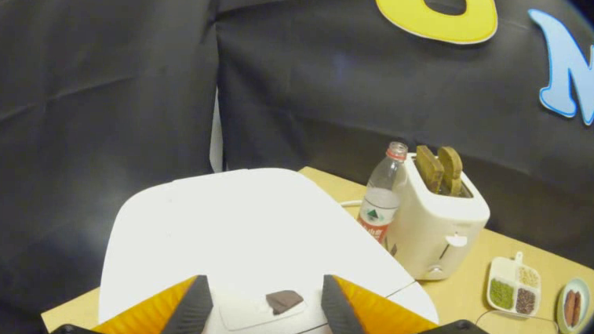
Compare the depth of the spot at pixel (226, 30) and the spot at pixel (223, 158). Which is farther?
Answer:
spot at pixel (223, 158)
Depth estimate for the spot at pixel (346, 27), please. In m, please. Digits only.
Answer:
0.488
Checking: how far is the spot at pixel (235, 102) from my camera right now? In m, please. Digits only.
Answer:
0.741
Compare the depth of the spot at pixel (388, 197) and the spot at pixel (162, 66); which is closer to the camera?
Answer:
spot at pixel (388, 197)
